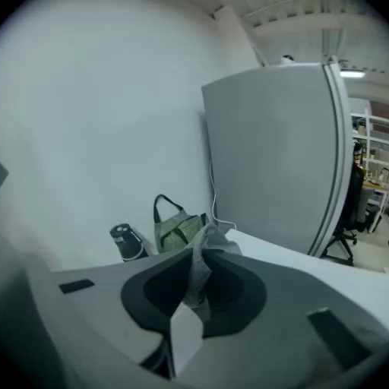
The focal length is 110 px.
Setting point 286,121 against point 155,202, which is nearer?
point 286,121

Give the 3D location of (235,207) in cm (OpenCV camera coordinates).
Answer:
(21.1, 7.0, 57.3)

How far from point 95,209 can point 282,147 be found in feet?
2.254

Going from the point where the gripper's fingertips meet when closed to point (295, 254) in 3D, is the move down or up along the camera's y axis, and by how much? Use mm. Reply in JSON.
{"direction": "down", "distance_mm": 60}

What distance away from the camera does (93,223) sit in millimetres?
313

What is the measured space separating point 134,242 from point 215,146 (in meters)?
0.511

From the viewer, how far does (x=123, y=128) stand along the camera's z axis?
1.081ft

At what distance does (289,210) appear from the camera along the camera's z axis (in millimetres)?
401

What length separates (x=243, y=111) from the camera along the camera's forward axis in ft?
1.161

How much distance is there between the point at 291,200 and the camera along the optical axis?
0.384m

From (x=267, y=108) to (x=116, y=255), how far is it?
2.568 feet

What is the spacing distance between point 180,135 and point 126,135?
233mm

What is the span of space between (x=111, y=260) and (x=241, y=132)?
721 millimetres

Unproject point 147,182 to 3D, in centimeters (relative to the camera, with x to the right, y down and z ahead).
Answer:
(-18.5, -4.9, 43.3)

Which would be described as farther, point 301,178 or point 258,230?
point 258,230

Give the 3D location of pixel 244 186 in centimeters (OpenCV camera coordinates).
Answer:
(22.7, -3.6, 49.6)

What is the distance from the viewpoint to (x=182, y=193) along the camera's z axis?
55.4cm

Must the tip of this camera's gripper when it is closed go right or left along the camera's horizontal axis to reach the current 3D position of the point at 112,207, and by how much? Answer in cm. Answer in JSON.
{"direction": "left", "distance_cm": 28.5}

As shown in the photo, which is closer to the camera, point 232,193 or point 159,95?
point 159,95

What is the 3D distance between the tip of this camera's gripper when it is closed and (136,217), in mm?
382

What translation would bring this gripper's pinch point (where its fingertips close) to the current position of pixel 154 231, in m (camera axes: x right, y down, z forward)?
(-0.161, 0.102, 0.346)

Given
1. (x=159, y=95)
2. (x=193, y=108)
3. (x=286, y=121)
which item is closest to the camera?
(x=286, y=121)

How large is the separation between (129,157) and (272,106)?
534mm

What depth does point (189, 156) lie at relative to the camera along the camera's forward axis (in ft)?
1.784

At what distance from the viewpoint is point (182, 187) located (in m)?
0.545

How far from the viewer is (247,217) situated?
549mm

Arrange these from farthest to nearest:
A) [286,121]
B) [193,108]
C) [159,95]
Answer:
[193,108], [159,95], [286,121]
